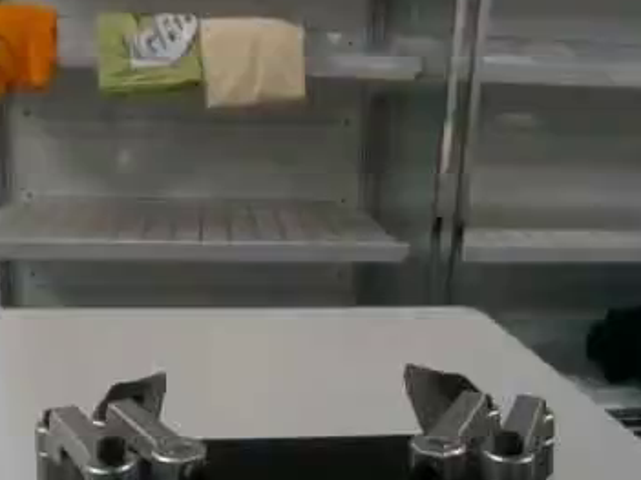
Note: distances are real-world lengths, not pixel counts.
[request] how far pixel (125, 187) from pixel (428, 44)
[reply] 79.6 cm.
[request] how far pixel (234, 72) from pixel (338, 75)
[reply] 20.2 cm.
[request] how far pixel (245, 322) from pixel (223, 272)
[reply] 93.5 cm.
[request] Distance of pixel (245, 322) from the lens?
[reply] 62.9 cm.
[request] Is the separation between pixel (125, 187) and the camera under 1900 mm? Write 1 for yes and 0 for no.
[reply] 1
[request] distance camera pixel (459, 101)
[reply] 110.2 cm.
